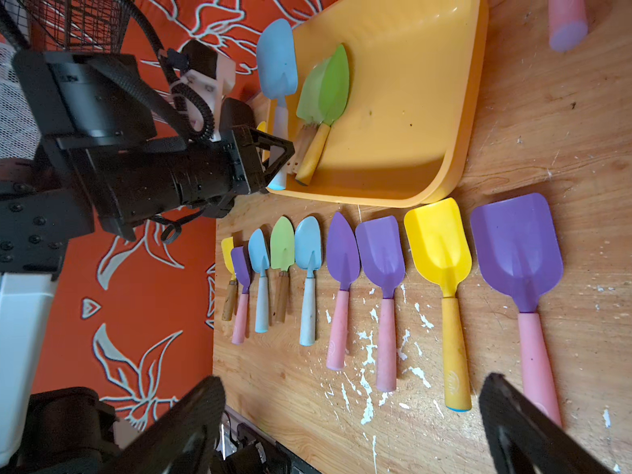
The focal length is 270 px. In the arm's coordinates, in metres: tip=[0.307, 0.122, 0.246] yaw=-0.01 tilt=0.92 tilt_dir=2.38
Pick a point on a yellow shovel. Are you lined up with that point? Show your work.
Yellow shovel: pixel (432, 222)
Spot straight below the gripper: (516, 316)
Gap right in the image ≈ -0.082 m
Gap up in the image ≈ 0.091 m
Image right, in the arm's axes = (cos(yaw), sin(yaw)) = (cos(-0.01), sin(-0.01)) = (1.000, -0.010)
Image up, in the arm's axes = (-sin(yaw), cos(yaw)) = (0.010, 1.000)
Move = gap right × image right + gap up × image up = -0.082 × (1.000, -0.010) + 0.091 × (0.010, 1.000) = (-0.081, 0.092) m
Target = tip + move = (0.307, 0.122) + (-0.081, 0.092) = (0.226, 0.214) m
Distance to move = √((-0.081)² + 0.092²) = 0.123 m
Lined up (within 0.02 m)? 0.123 ≥ 0.02, so no
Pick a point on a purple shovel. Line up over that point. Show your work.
Purple shovel: pixel (381, 254)
Spot straight below the gripper: (516, 316)
Gap right in the image ≈ -0.161 m
Gap up in the image ≈ 0.059 m
Image right, in the arm's axes = (cos(yaw), sin(yaw)) = (cos(-0.01), sin(-0.01)) = (1.000, -0.010)
Image up, in the arm's axes = (-sin(yaw), cos(yaw)) = (0.010, 1.000)
Move = gap right × image right + gap up × image up = -0.161 × (1.000, -0.010) + 0.059 × (0.010, 1.000) = (-0.160, 0.061) m
Target = tip + move = (0.307, 0.122) + (-0.160, 0.061) = (0.147, 0.183) m
Distance to move = √((-0.160)² + 0.061²) = 0.171 m
Lined up already (within 0.02 m)? 0.171 ≥ 0.02, so no
